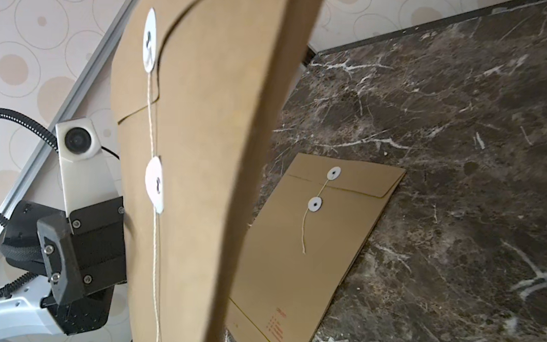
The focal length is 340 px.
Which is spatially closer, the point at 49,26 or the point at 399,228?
the point at 399,228

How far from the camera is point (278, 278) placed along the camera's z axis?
579 mm

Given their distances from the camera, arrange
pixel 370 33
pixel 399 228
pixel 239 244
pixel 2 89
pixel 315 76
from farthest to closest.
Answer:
pixel 315 76, pixel 370 33, pixel 2 89, pixel 399 228, pixel 239 244

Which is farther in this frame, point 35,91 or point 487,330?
point 35,91

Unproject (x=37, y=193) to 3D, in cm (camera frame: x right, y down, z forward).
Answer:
(-51.8, 4.4, 66.1)

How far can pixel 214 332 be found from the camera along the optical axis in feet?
0.229

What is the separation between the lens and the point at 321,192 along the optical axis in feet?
2.036

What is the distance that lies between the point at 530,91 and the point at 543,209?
0.144m

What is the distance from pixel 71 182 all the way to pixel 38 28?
0.566 m

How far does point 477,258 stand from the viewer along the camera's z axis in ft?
1.330

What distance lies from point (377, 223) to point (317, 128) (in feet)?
0.882

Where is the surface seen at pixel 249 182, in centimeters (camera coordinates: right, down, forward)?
(-0.5, 0.2, 6.3)

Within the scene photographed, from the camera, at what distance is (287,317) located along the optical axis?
1.723 ft

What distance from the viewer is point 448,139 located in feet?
1.670

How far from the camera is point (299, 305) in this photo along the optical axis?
51.9 cm

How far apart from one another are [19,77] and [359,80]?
0.688m

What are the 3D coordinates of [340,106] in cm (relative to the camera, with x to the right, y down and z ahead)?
(11.9, -11.4, 71.3)

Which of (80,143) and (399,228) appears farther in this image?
(399,228)

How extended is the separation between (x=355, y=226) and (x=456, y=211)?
0.407ft

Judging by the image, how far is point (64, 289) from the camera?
232 mm

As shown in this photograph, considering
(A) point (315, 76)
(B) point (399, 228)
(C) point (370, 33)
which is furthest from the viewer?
(A) point (315, 76)

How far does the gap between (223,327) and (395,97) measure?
60.1cm

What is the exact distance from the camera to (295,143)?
765 millimetres
